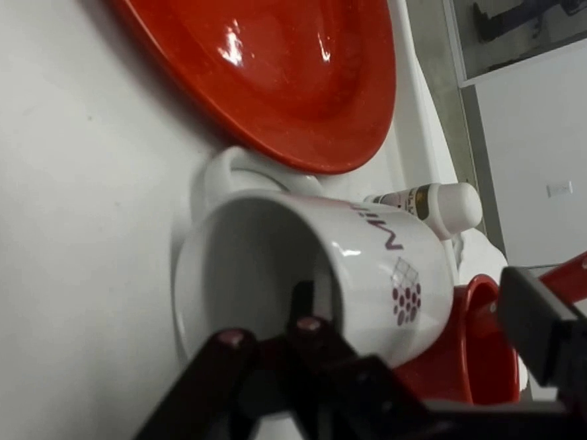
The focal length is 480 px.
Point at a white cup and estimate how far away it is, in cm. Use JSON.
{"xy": [277, 240], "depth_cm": 20.3}
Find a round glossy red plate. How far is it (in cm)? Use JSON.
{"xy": [283, 63], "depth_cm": 27.8}
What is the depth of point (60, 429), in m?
0.15
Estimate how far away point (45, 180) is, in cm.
16.4
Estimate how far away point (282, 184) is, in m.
0.26
